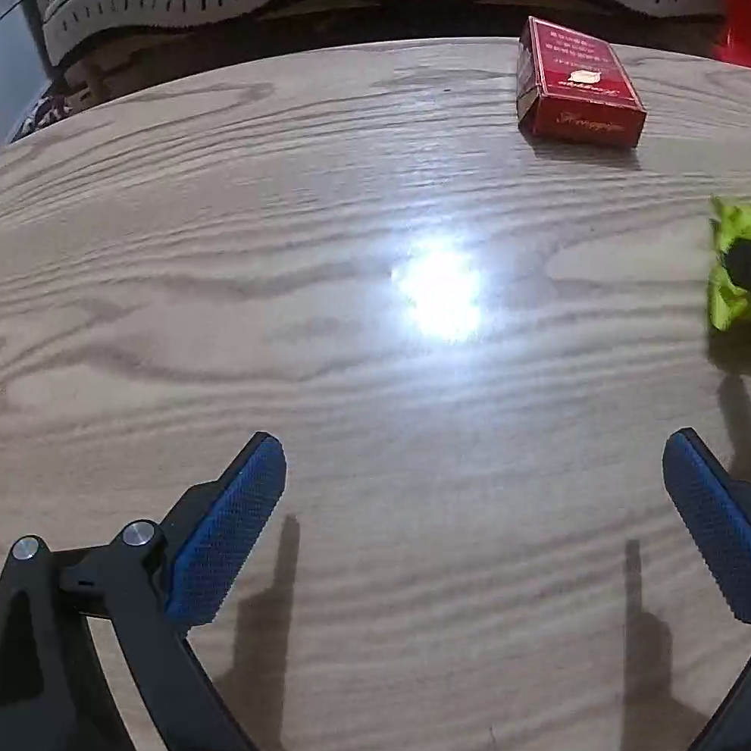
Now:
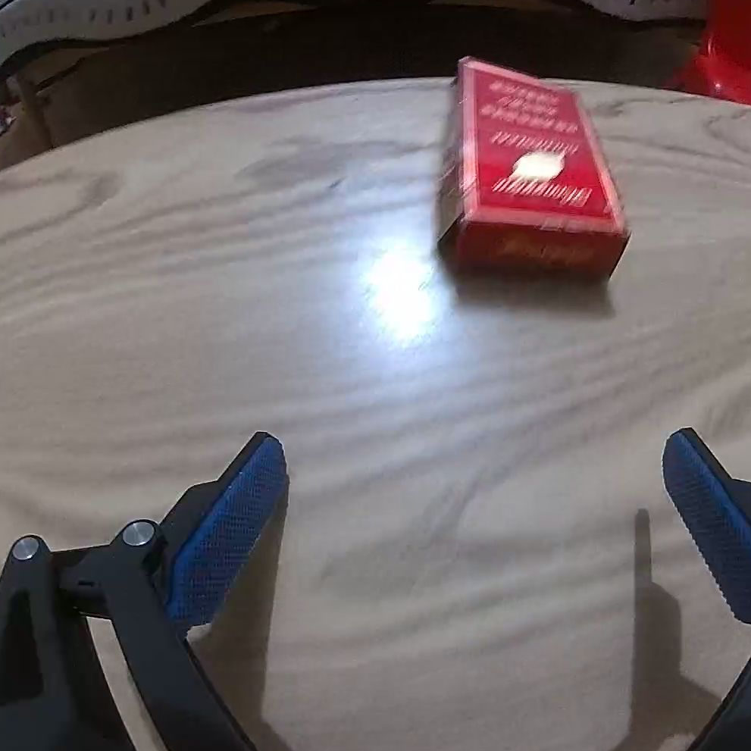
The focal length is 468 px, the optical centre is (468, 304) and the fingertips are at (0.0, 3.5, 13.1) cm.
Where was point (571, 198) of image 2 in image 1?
[608, 92]
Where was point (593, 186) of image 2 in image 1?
[622, 89]
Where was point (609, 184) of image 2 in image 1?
[633, 89]
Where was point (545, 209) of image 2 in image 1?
[591, 95]
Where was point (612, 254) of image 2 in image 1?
[636, 128]
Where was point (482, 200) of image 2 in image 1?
[549, 88]
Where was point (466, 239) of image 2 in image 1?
[541, 110]
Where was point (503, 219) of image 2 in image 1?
[565, 97]
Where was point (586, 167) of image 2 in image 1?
[616, 79]
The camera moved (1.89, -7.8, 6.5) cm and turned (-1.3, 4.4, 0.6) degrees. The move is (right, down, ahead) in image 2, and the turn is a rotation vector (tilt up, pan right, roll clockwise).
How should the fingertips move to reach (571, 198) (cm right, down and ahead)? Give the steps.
In image 1: (608, 92)
Lens distortion: too large to triangulate
Depth by eye: about 15.1 cm
Right of the camera: about 3.5 cm
Down from the camera: about -3.6 cm
From the fingertips = (right, down, depth) - fingertips = (3.5, -3.6, 15.1) - (0.0, 3.5, 13.1) = (3.5, -7.1, 2.0) cm
Between the fingers? no
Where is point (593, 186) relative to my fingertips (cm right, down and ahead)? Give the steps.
In image 1: (622, 89)
Lens distortion: too large to triangulate
Depth by eye: about 15.6 cm
Right of the camera: about 4.4 cm
Down from the camera: about -4.1 cm
From the fingertips = (right, down, depth) - fingertips = (4.4, -4.1, 15.6) - (0.0, 3.5, 13.1) = (4.4, -7.6, 2.5) cm
Between the fingers? no
